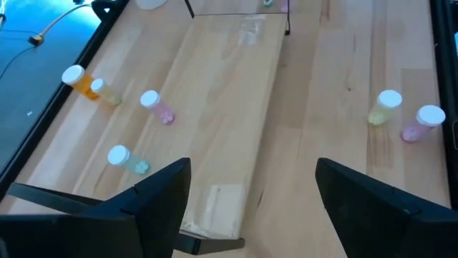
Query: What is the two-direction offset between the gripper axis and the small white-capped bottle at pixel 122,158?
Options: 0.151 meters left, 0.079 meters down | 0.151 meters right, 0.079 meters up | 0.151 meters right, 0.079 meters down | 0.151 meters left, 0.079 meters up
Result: 0.151 meters left, 0.079 meters down
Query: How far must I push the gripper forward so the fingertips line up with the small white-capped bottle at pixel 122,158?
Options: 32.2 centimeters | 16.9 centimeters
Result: 16.9 centimeters
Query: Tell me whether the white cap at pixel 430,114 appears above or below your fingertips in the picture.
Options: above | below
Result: above
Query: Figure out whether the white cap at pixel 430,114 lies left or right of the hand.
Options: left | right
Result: right
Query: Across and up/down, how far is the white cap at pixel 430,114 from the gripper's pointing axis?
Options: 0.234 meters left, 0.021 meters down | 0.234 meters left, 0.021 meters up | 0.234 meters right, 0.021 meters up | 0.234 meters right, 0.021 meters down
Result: 0.234 meters right, 0.021 meters down
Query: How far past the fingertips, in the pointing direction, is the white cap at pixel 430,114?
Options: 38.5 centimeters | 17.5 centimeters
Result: 17.5 centimeters
